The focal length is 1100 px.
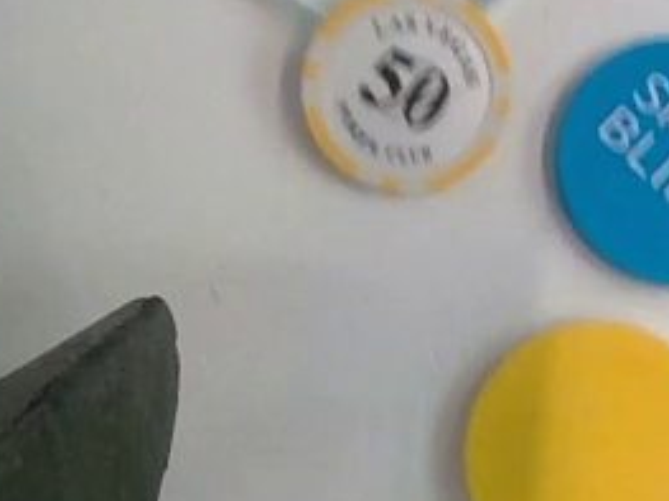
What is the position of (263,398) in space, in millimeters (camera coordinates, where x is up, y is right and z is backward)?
(-27, -13, -210)

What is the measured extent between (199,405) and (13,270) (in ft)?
0.14

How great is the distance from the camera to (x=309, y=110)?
20.8 cm

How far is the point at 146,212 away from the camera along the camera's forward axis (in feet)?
0.70

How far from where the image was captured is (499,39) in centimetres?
21.6

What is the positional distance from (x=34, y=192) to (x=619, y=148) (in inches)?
4.43

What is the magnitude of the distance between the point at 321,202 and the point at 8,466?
0.12 meters

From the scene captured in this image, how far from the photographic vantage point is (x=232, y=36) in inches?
8.60

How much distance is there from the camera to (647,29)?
215 mm

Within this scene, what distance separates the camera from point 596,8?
21.6 cm

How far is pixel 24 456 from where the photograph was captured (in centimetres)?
10.2

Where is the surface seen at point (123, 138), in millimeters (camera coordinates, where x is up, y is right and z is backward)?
(22, -40, -217)

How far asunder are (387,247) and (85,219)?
5.8cm

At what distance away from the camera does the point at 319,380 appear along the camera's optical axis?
8.25 inches

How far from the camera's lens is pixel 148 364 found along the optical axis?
0.14 metres

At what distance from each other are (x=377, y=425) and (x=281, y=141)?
2.27 inches

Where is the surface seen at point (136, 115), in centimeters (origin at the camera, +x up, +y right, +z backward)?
(2.6, -3.8, -21.7)
